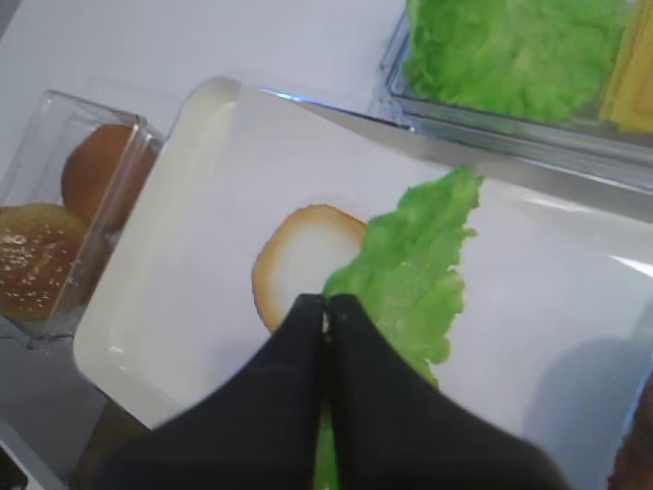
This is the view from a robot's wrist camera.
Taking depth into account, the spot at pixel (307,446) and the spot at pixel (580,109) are 26 cm apart.
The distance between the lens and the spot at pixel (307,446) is 6 cm.
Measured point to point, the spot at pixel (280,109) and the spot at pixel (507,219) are 18 cm apart.
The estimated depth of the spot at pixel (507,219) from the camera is 30 cm.
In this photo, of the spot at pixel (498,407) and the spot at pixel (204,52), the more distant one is the spot at pixel (204,52).
